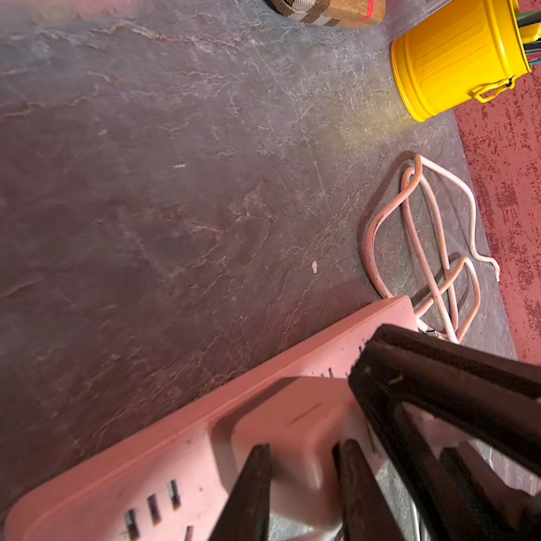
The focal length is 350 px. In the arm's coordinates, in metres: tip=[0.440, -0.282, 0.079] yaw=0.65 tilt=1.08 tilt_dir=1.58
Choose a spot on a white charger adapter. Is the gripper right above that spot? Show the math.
White charger adapter: at (297, 426)
Spot straight below the gripper: (305, 459)
Offset right in the picture ~ -0.003 m
Offset up in the picture ~ 0.008 m
Picture right, in the arm's axes = (cos(yaw), sin(yaw)) = (cos(0.65), sin(0.65)) = (0.796, 0.605)
Picture up, in the arm's axes = (-sin(yaw), cos(yaw)) = (-0.605, 0.796)
Move = offset right * picture right + offset up * picture up = -0.003 * (0.796, 0.605) + 0.008 * (-0.605, 0.796) = (-0.007, 0.005) m
Target = tip + move = (0.440, -0.282) + (-0.007, 0.005) = (0.433, -0.277) m
Length of the move = sqrt((-0.007)**2 + 0.005**2) = 0.009 m
Lined up (within 0.02 m)? 0.009 < 0.02, so yes
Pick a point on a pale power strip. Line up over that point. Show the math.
Pale power strip: at (116, 490)
Spot straight below the gripper: (305, 459)
Offset right in the picture ~ -0.034 m
Offset up in the picture ~ -0.007 m
Picture right, in the arm's axes = (cos(yaw), sin(yaw)) = (cos(0.65), sin(0.65)) = (0.796, 0.605)
Picture up, in the arm's axes = (-sin(yaw), cos(yaw)) = (-0.605, 0.796)
Move = offset right * picture right + offset up * picture up = -0.034 * (0.796, 0.605) + (-0.007) * (-0.605, 0.796) = (-0.023, -0.026) m
Target = tip + move = (0.440, -0.282) + (-0.023, -0.026) = (0.417, -0.308) m
Length of the move = sqrt((-0.023)**2 + (-0.026)**2) = 0.035 m
Lined up before moving (within 0.02 m)? 0.035 >= 0.02, so no
